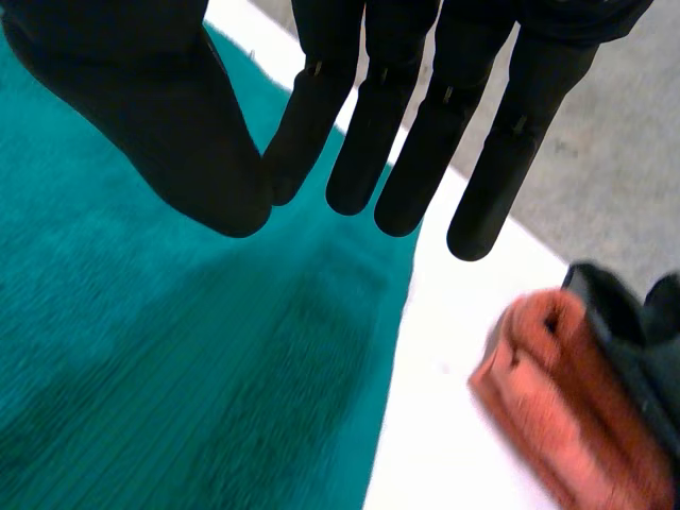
From the lens, the flat towel at (160, 372) is about 15.5 centimeters away.
The straight-line distance between the spot at (536, 400) and the flat towel at (160, 372) is 18.0 centimeters.
Measured from the camera, the spot at (138, 316) is 16.4 centimeters away.
Seen from the camera, the spot at (339, 449) lies at a depth of 17.4 centimeters.
Measured point to point, the spot at (339, 449) and the spot at (138, 316) are 9.8 centimeters apart.
Relative to the camera, the spot at (584, 157) sits at a depth of 51.2 centimeters.
